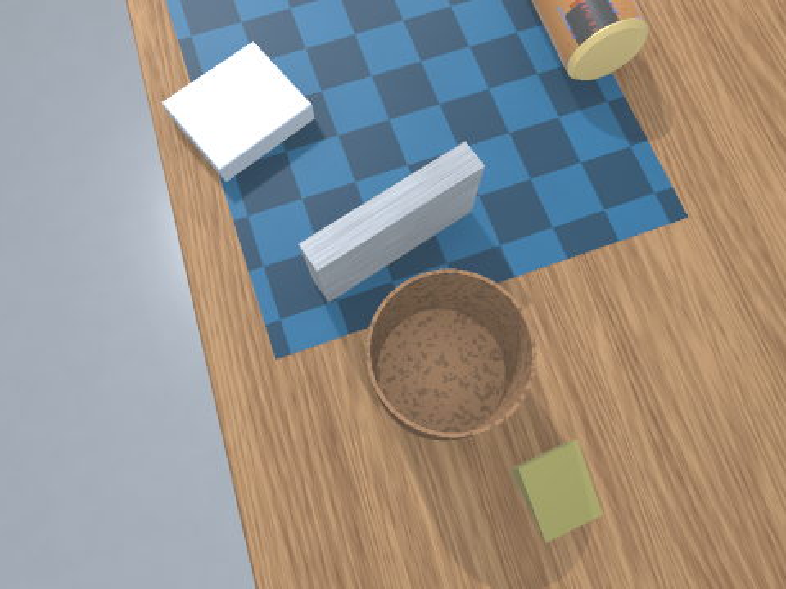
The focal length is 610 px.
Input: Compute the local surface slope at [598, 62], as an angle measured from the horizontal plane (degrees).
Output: roughly 90°
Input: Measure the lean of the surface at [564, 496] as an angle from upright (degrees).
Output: roughly 61°
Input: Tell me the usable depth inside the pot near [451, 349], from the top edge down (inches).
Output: roughly 3.1in
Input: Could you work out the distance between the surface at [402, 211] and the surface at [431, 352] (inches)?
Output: roughly 4.2in
